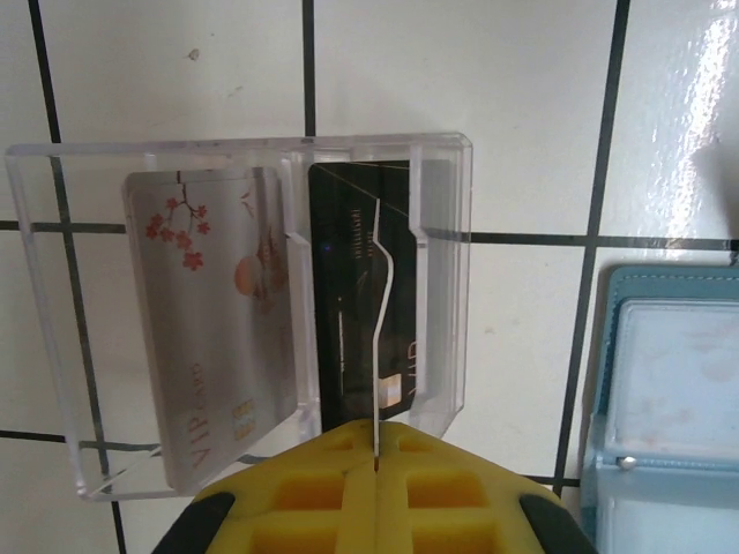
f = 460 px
Query: Would the right arm have the shorter reach to the thin credit card near [206, 233], if arms stood at the photo's left and right edges?
Result: no
Query: If you subtract the horizontal image position of the black card near [344, 191] from that of the thin credit card near [206, 233], measured from the left edge, is the result positive?
Result: no
